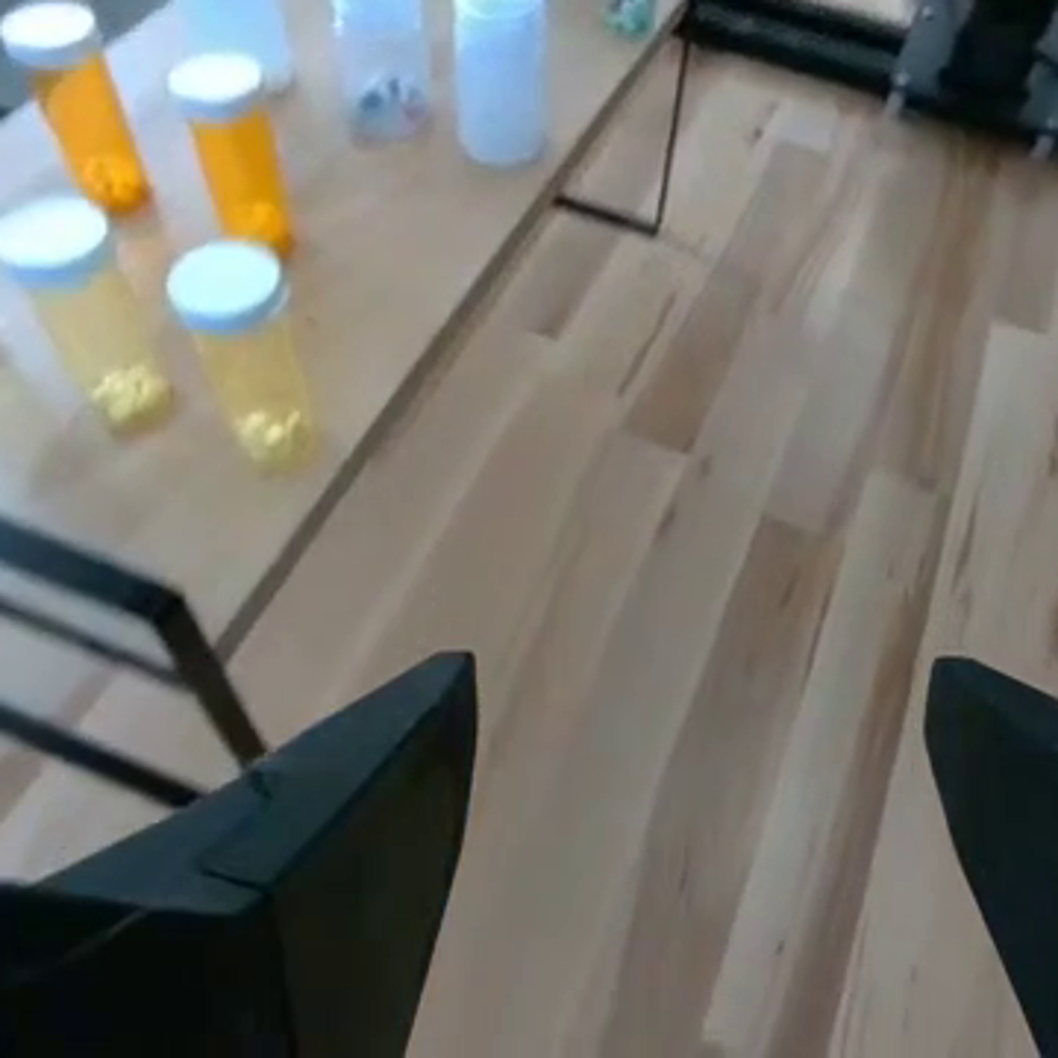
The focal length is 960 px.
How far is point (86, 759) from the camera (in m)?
0.364
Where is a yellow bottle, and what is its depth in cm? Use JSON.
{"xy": [77, 69], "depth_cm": 28.7}
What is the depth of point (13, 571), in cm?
21.5
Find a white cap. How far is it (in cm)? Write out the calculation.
Pixel: (227, 292)
Endpoints: (168, 288), (283, 288)
Size in pixels = 283 − 168 = 115 px
True size ≈ 2.7 cm
Depth = focal length × true size / size in pixels = 960 × 2.7 / 115 = 22.5 cm
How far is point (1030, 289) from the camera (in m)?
0.579
